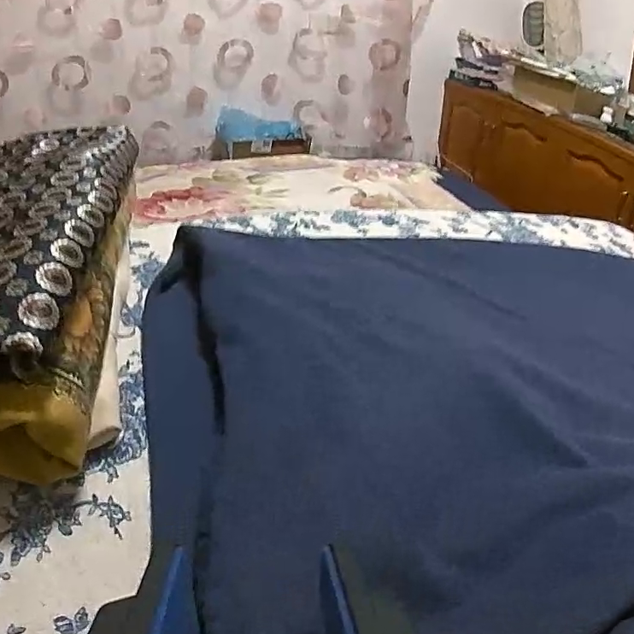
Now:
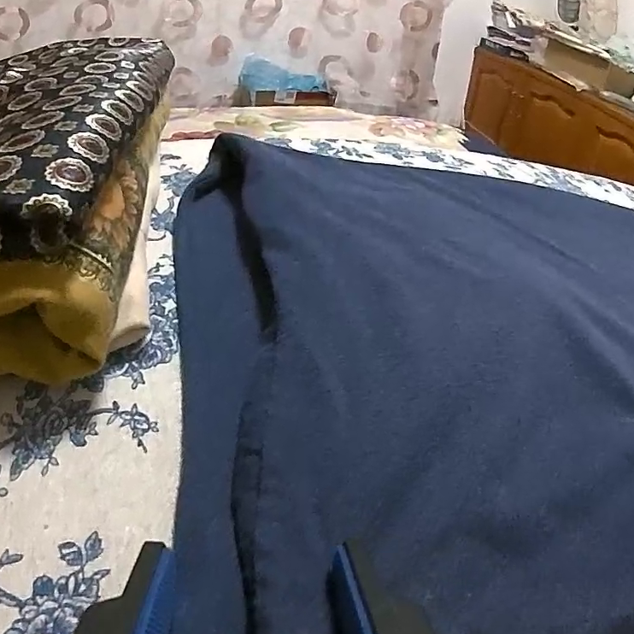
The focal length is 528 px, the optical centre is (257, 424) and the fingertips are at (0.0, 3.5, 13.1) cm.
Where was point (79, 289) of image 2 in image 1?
[55, 407]
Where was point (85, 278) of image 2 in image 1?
[59, 397]
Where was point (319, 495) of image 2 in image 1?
[264, 565]
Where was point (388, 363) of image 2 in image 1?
[326, 442]
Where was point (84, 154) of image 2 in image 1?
[49, 288]
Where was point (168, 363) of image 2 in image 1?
[138, 458]
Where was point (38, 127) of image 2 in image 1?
[10, 258]
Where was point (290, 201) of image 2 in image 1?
[241, 294]
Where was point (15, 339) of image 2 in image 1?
[6, 449]
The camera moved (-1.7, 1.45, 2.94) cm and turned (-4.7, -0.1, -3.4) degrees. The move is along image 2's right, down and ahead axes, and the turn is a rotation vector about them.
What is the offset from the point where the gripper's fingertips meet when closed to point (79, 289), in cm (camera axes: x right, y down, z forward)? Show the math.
In image 1: (55, 407)
Lens distortion: too large to triangulate
Estimated depth ≈ 13.9 cm
Right of the camera ≈ -5.0 cm
Down from the camera ≈ -3.8 cm
Offset = (right, down, depth) − fingertips = (-5.0, -3.8, 13.9) − (0.0, 3.5, 13.1) = (-5.0, -7.3, 0.8) cm
Would closing now pinch that exact spot? no
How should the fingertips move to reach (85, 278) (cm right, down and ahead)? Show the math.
In image 1: (59, 397)
Lens distortion: too large to triangulate
Estimated depth ≈ 14.2 cm
Right of the camera ≈ -5.0 cm
Down from the camera ≈ -4.2 cm
Offset = (right, down, depth) − fingertips = (-5.0, -4.2, 14.2) − (0.0, 3.5, 13.1) = (-5.0, -7.7, 1.1) cm
Would closing now pinch that exact spot? no
